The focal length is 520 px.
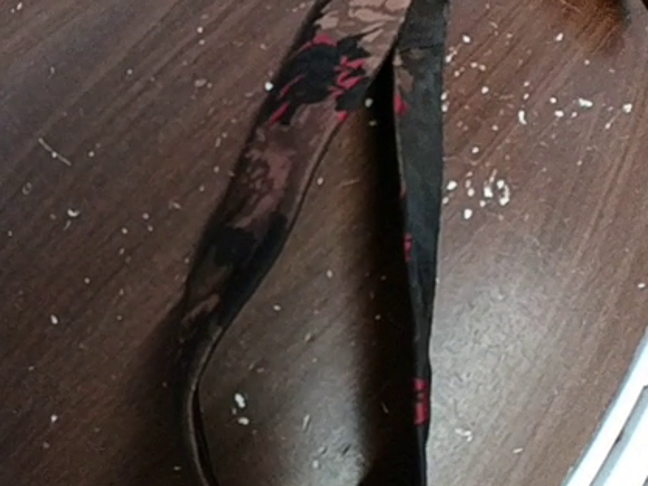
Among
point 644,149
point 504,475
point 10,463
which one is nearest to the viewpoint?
point 10,463

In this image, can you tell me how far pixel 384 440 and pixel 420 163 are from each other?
3.98 inches

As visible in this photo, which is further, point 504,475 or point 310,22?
point 310,22

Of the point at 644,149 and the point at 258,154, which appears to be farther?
the point at 644,149

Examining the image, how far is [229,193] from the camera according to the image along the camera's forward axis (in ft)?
0.608

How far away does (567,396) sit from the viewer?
19.6 cm

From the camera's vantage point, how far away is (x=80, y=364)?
0.162 metres

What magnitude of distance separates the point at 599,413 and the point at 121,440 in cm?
19.1

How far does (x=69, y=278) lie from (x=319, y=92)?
112 mm

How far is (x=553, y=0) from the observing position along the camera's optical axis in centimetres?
26.2

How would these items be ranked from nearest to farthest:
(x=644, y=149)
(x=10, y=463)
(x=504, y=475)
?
(x=10, y=463)
(x=504, y=475)
(x=644, y=149)

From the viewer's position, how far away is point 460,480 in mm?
177

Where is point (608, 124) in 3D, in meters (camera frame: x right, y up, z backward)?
(0.148, 0.062, -0.242)

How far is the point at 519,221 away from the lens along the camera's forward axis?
8.36 inches

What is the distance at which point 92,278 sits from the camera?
0.171 m

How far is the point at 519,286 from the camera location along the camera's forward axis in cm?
20.4

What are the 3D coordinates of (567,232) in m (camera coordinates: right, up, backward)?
(0.109, 0.006, -0.217)

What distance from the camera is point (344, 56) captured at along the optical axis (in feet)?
0.636

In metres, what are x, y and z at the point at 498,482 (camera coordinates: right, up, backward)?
(0.069, -0.091, -0.180)

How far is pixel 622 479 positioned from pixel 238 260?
190 mm

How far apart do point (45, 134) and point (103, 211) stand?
1.68 inches

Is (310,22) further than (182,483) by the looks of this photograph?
Yes

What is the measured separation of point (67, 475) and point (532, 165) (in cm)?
22.5
